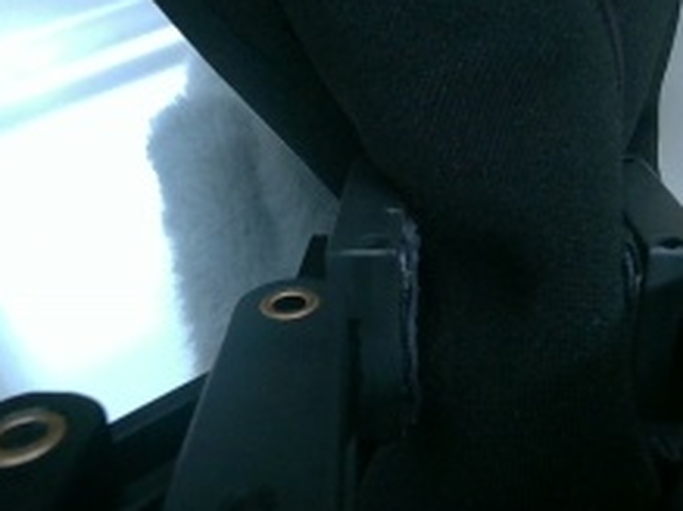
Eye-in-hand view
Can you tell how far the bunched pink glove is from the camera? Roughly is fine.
This photo doesn't show any bunched pink glove.
From where the camera is, is the spot at (419, 247) the more distant one compared to the spot at (116, 238)? True or false?
false
Find a pale grey fuzzy cloth and give the pixel.
(232, 191)
The spot at (528, 291) is how far from the camera? Roughly is fine.
8 centimetres
